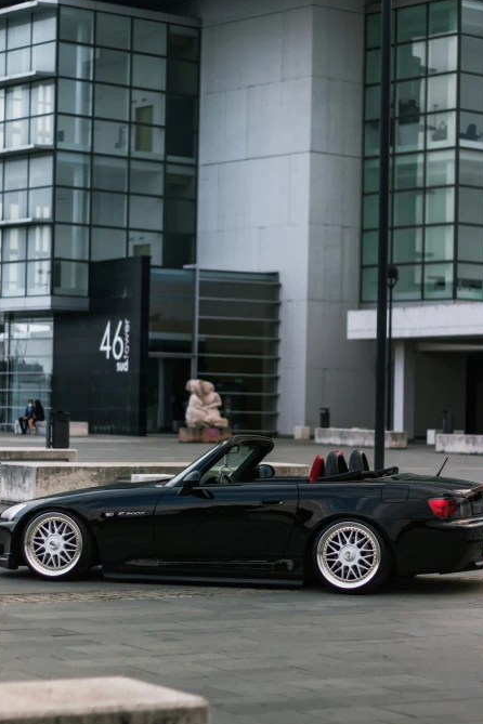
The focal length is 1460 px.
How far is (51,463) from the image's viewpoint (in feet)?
62.5

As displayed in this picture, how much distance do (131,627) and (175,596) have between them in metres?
1.71

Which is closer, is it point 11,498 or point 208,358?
point 11,498

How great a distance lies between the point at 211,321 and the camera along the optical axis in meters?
53.8

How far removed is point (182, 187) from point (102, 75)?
5.44 m

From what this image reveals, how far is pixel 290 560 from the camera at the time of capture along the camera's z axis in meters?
11.1

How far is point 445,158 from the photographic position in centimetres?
5195

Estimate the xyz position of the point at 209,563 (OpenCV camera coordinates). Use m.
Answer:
(-0.25, 1.55, 11.23)

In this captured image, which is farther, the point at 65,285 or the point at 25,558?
the point at 65,285

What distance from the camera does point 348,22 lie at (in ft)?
176

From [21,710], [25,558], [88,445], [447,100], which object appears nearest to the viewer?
[21,710]

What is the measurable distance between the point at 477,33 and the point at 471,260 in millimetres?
8005

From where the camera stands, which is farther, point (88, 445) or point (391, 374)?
point (391, 374)

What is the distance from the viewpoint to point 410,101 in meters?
53.0

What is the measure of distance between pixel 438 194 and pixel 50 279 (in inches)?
564

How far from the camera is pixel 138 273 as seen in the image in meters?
50.2

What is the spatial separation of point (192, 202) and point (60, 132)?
6.26m

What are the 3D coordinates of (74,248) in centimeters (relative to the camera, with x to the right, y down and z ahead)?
(-616, -419, 5394)

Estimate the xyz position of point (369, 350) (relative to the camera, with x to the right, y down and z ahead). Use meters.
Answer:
(4.83, -0.45, 55.07)

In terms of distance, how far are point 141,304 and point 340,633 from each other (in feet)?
136

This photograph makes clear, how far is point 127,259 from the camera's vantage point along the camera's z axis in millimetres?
50971

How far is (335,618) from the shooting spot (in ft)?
31.8

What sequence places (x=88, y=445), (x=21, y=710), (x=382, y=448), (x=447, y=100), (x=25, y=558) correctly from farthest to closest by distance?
1. (x=447, y=100)
2. (x=88, y=445)
3. (x=382, y=448)
4. (x=25, y=558)
5. (x=21, y=710)
